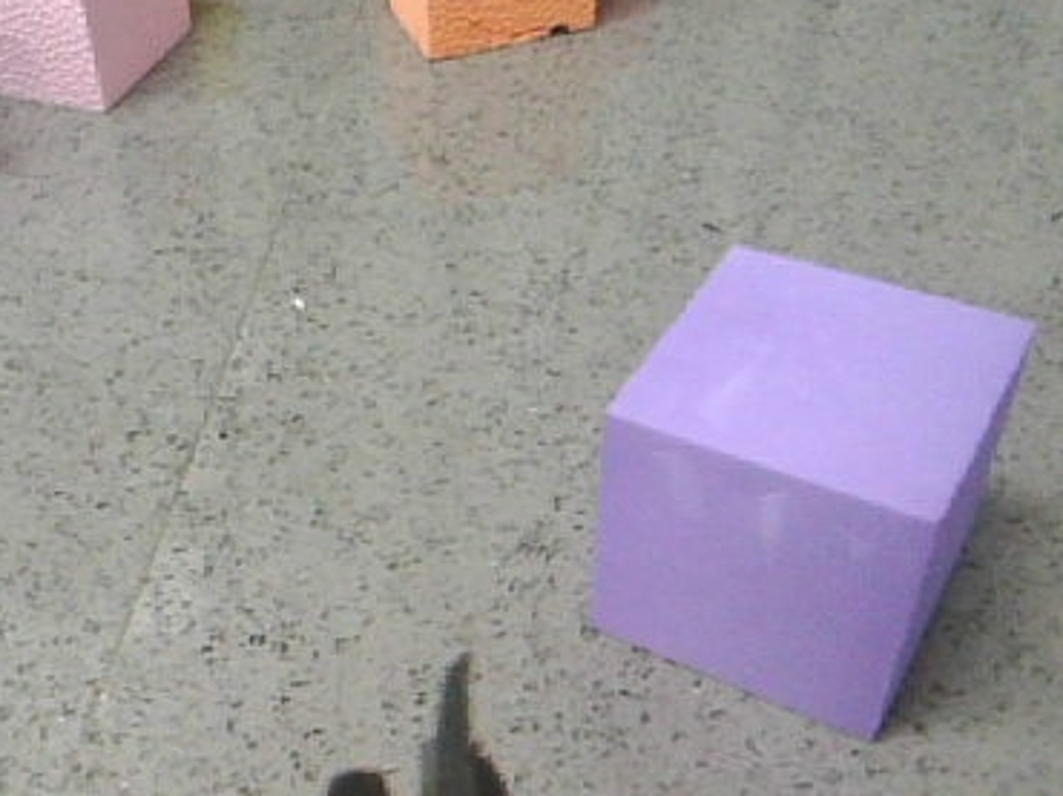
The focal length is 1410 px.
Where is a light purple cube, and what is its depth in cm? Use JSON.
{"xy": [802, 478], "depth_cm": 23.8}
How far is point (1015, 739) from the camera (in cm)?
26.8
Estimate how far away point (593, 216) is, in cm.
40.4
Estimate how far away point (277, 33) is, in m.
0.495
